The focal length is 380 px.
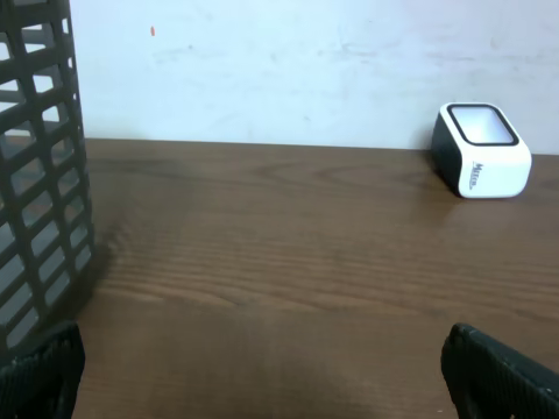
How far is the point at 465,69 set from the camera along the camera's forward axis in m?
0.56

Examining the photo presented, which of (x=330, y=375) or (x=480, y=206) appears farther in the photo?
(x=480, y=206)

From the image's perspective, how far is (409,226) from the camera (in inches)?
16.95

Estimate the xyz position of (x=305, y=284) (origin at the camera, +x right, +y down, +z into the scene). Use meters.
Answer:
(0.023, 0.068, 0.346)

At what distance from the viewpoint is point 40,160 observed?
21.7 centimetres

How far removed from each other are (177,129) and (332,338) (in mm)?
443

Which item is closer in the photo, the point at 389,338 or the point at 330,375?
the point at 330,375

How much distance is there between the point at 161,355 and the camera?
0.905 ft

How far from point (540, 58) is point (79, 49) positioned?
2.188ft

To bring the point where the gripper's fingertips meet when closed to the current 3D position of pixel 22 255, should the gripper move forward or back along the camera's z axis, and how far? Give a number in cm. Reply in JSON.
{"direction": "forward", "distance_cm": 11.9}

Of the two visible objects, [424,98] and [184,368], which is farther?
[424,98]

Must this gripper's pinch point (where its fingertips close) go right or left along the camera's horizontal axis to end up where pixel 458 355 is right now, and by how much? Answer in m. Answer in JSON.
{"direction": "right", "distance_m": 0.048}

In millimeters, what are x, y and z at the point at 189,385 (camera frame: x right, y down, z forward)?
(-62, 122, 257)

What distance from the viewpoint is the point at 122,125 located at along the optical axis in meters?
0.61

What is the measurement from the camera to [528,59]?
549 millimetres

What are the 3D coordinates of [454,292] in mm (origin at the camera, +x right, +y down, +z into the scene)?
(157, 75, 346)

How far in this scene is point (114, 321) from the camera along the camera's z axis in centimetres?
29.9

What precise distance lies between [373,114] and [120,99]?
39.8cm

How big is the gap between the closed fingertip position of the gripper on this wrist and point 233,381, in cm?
19.0

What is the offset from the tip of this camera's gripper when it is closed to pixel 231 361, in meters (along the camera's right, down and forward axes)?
(-0.030, 0.078, 0.180)

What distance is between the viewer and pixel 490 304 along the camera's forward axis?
0.34 metres

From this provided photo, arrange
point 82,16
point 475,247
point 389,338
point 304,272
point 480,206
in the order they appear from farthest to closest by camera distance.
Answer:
point 82,16 → point 480,206 → point 475,247 → point 304,272 → point 389,338

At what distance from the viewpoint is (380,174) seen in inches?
21.09

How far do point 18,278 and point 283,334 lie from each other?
0.615ft

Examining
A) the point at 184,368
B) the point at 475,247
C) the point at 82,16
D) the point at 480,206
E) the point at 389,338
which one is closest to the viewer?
the point at 184,368

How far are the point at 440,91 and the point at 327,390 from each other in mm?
480

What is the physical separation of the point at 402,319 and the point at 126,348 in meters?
0.22
